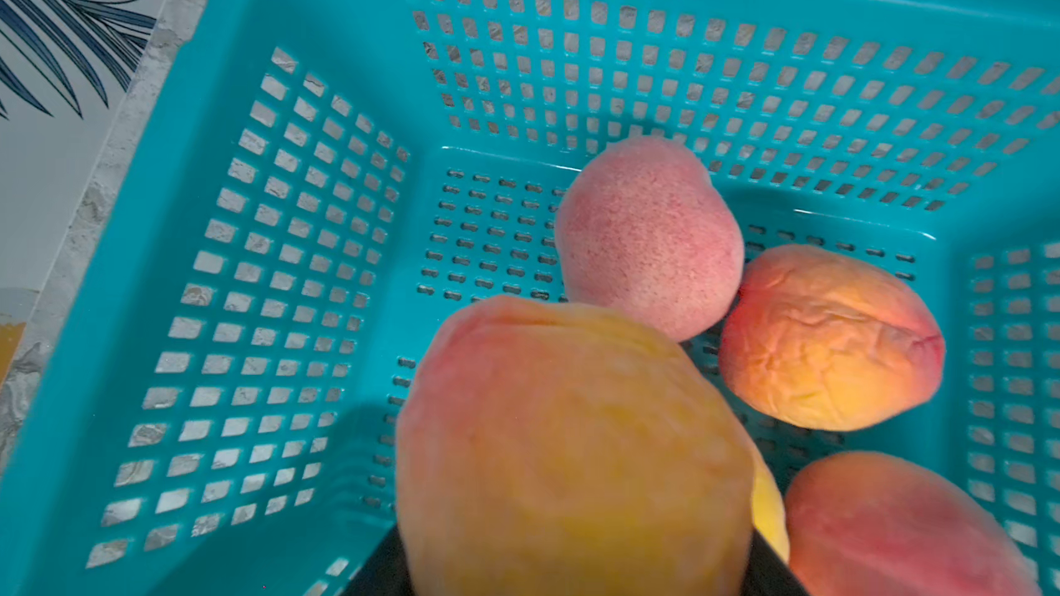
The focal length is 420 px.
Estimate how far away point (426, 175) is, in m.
0.233
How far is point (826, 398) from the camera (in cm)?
14.6
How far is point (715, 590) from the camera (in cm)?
6.8
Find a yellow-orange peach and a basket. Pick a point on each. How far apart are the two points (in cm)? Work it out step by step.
Yellow-orange peach: pixel (831, 353), depth: about 14.3 cm
Basket: pixel (923, 117), depth: about 16.1 cm
Difference in the image plane: about 9.4 cm
Depth difference = 16.1 - 14.3 = 1.8 cm
Total distance = sqrt(difference in the image plane^2 + depth difference^2) = sqrt(9.4^2 + 1.8^2) = 9.6 cm
